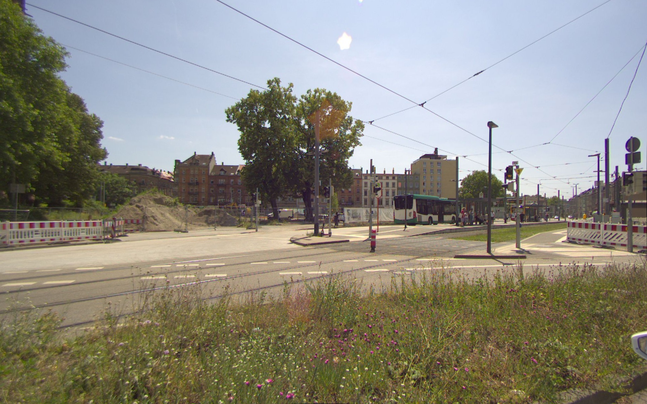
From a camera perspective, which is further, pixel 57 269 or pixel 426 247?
pixel 426 247

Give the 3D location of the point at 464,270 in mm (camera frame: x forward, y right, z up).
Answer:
(8184, 3424, -1565)

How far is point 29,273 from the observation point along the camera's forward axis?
7626 millimetres

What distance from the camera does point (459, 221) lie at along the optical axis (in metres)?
30.6

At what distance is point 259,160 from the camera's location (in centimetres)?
5100

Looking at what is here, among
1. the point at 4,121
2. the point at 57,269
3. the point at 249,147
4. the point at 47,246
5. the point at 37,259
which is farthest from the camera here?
the point at 249,147

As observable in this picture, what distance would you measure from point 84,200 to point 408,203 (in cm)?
6263

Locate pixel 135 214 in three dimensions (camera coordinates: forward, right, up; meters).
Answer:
(29.55, -17.00, -0.87)

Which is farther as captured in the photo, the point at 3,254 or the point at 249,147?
the point at 249,147

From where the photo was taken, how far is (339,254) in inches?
446

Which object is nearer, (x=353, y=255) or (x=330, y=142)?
(x=353, y=255)

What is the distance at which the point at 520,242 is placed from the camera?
612 inches

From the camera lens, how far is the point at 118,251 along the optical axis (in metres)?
11.9

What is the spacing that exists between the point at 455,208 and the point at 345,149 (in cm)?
2610

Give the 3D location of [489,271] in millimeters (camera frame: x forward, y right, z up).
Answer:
(7993, 3930, -1560)

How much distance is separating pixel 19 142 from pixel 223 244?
22.0m

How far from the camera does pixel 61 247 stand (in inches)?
544

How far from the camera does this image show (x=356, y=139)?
190 ft

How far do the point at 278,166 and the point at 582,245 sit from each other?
38.5m

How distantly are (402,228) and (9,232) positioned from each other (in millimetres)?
22700

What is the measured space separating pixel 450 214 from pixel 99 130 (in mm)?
42171

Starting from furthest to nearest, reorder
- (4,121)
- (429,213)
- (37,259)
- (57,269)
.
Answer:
(429,213), (4,121), (37,259), (57,269)

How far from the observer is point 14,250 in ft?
41.6
